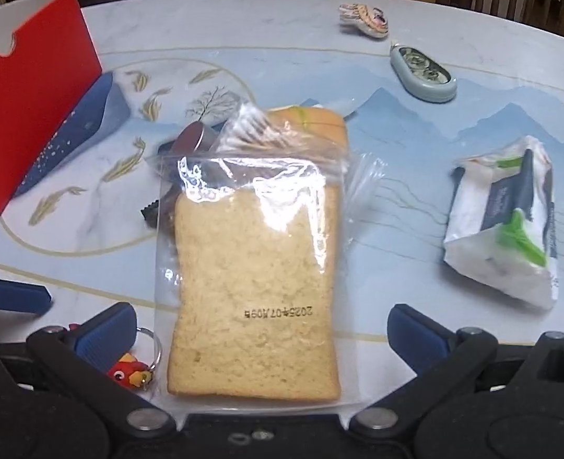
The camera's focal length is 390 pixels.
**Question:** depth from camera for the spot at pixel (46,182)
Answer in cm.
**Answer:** ~28.1 cm

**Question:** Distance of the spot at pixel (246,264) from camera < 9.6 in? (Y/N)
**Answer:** Y

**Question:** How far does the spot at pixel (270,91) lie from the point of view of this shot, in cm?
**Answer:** ~33.0 cm

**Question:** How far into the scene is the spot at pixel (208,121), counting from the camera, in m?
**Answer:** ~0.309 m

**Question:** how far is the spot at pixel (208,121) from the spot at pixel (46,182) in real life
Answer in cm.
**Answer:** ~14.8 cm

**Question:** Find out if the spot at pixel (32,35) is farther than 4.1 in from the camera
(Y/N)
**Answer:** Y

